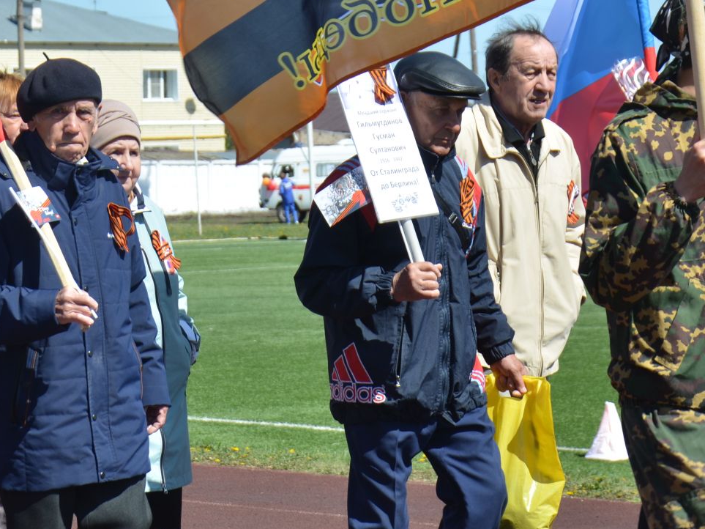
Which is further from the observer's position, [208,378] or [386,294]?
[208,378]

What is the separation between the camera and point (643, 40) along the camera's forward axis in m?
8.85

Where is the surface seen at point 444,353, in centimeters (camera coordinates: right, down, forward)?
(32, 31, 560)

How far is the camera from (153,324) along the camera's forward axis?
5554 millimetres

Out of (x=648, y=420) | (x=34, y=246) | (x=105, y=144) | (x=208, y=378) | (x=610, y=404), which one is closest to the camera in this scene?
(x=648, y=420)

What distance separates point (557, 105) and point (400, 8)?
12.5 feet

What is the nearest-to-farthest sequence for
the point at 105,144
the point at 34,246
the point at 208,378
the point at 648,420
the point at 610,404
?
the point at 648,420 < the point at 34,246 < the point at 105,144 < the point at 610,404 < the point at 208,378

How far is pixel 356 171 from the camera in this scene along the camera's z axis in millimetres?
5612

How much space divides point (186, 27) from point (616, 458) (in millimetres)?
6009

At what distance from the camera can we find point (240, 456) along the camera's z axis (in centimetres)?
1096

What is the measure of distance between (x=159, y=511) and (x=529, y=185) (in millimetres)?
1978

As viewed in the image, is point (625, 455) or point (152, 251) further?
point (625, 455)

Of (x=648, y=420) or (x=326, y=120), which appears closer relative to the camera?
(x=648, y=420)

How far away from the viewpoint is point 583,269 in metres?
4.33

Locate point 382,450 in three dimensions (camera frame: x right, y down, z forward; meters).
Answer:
(0.10, 0.64, 5.53)

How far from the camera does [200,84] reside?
5.38 metres

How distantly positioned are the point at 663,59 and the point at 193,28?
1.62 meters

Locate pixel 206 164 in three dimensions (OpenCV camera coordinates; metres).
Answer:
(-6.16, -4.21, 66.60)

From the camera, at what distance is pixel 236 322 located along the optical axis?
20543 mm

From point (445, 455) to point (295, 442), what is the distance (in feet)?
19.9

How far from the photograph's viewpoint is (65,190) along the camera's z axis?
5316mm

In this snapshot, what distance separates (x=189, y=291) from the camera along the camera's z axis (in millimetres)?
25898

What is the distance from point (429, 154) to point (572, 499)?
13.5ft
